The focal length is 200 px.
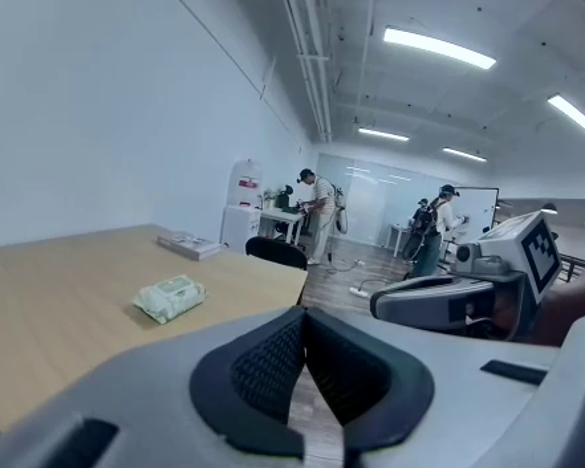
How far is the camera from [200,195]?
162.0 centimetres

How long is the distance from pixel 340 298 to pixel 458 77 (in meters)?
4.372

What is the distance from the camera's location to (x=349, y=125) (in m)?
4.689

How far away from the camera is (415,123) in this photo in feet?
13.849

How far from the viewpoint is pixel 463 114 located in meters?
3.424

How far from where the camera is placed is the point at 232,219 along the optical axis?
202.5 centimetres

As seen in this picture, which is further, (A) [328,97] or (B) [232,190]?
(A) [328,97]

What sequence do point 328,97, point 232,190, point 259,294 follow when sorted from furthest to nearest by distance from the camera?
point 328,97
point 232,190
point 259,294

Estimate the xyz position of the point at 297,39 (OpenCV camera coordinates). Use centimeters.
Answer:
(3.3, -212.0, 159.5)

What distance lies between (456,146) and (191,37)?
242.73 inches

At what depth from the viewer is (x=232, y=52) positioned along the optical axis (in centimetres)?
131.9

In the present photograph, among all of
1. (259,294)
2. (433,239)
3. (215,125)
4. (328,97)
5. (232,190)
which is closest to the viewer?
(259,294)

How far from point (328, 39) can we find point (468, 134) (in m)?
4.744

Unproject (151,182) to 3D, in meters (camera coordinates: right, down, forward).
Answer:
(-0.887, -0.302, 1.095)

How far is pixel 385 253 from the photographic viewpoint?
4856 millimetres

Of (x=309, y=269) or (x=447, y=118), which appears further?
(x=447, y=118)

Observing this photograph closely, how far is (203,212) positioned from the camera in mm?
1712

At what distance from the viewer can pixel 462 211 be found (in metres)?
2.545

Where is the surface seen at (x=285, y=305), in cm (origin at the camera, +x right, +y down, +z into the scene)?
(-2.3, 24.0, 66.2)

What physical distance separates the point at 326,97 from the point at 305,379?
12.208ft

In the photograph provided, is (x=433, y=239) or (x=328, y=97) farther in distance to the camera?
(x=328, y=97)

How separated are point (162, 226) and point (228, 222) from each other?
80.4 cm

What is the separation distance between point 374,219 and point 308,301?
3.670m
